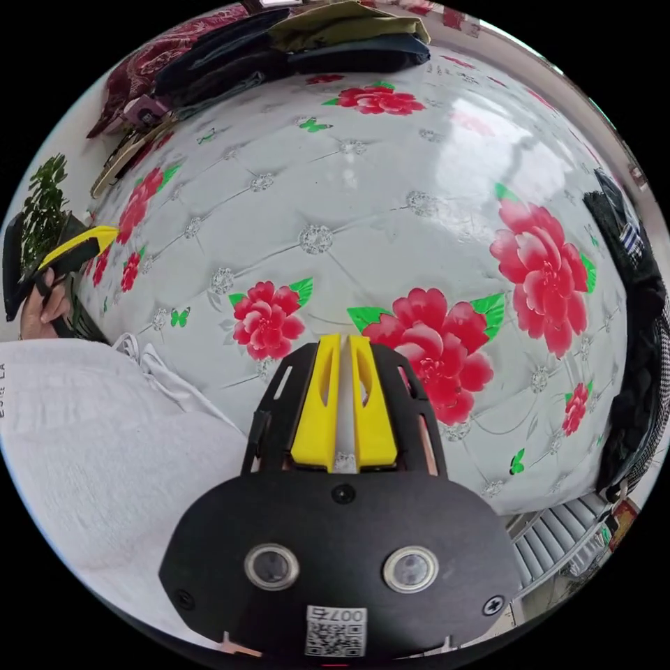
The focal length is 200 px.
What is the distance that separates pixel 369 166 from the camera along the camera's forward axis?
6.53 inches

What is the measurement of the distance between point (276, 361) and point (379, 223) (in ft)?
0.549

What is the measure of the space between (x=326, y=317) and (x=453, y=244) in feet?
0.475

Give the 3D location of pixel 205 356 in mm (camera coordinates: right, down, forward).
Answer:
(-145, 18, 193)

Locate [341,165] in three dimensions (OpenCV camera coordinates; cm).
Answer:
(0.9, -20.1, 17.1)

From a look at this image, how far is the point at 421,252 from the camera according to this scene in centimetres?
16.2

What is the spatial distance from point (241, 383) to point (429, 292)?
205 millimetres

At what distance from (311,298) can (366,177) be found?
5.86 inches

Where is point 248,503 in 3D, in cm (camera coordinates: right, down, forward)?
(-2.4, 4.5, 4.0)

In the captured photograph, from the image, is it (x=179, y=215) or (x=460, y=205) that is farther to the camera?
(x=179, y=215)

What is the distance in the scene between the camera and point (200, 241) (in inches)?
7.82

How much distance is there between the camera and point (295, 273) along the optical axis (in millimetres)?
182

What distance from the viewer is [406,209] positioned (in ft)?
0.532

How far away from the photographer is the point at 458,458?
15.7cm

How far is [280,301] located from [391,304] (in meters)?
0.105

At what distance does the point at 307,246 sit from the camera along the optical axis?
7.05 inches

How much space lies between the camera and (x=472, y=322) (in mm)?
157

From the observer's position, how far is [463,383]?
16.0 cm

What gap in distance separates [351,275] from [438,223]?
4.14 inches
